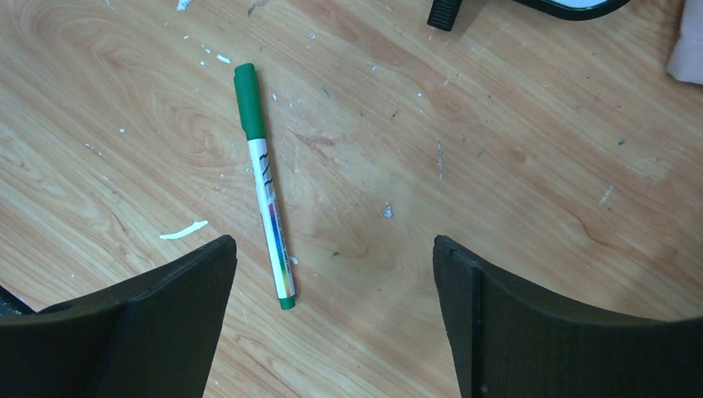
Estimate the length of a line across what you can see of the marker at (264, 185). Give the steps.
Physical size ≈ 14.0 cm
Edge pixels: (242, 65), (287, 309)
Apparent size = √((287 - 242)² + (309 - 65)²) = 248 px
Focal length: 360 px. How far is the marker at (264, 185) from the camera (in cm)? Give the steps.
Depth = focal length · physical size / apparent size = 360 · 14.0 / 248 = 20.3 cm
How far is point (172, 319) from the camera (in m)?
0.095
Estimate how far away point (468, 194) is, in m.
0.198
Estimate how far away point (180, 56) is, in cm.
21.0
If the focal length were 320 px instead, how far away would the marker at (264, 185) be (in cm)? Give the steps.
Depth = focal length · physical size / apparent size = 320 · 14.0 / 248 = 18.1 cm
